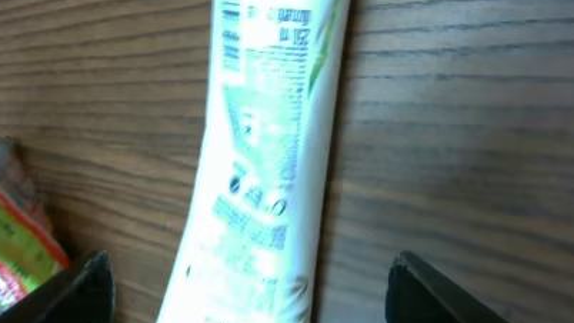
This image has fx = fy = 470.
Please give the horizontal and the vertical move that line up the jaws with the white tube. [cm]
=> left by 0.4 and down by 7.7
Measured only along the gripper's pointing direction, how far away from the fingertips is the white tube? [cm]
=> 6.2
